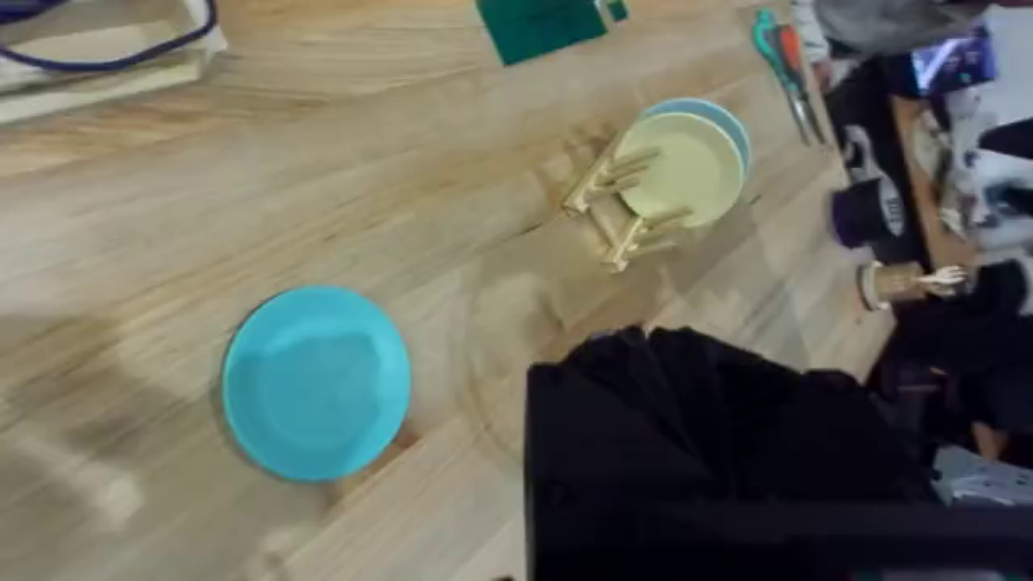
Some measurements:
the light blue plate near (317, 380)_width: 11 cm
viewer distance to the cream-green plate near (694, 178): 52 cm
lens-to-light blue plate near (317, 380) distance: 35 cm
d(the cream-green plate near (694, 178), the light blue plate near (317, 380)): 36 cm
